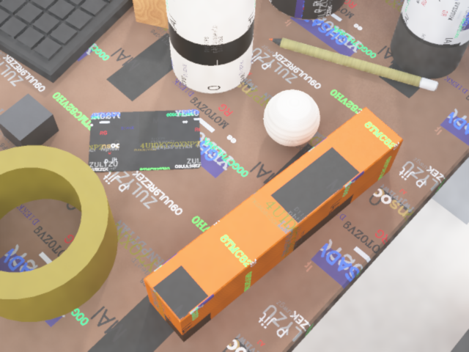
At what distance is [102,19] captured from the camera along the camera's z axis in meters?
0.573

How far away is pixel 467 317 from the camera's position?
4.283 ft

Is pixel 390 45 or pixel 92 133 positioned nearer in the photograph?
pixel 92 133

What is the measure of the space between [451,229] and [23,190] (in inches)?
42.74

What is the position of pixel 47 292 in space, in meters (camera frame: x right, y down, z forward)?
(-0.116, 0.073, 0.424)

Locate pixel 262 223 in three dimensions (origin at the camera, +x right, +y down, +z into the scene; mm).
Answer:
(19, 31, 449)

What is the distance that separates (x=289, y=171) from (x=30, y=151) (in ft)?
0.587

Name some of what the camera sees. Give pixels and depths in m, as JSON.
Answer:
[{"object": "box", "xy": [271, 224], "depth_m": 0.449}, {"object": "ball", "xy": [292, 118], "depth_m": 0.499}]

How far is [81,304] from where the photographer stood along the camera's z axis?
468mm

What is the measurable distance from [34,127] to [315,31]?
24.9cm

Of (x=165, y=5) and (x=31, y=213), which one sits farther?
(x=165, y=5)

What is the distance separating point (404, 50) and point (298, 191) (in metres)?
0.175

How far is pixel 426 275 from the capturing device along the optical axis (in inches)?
52.94

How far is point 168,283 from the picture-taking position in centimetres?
42.8

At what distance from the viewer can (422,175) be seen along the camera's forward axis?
52.3 cm

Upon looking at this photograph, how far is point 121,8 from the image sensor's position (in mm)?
583

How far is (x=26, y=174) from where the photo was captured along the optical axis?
1.552ft
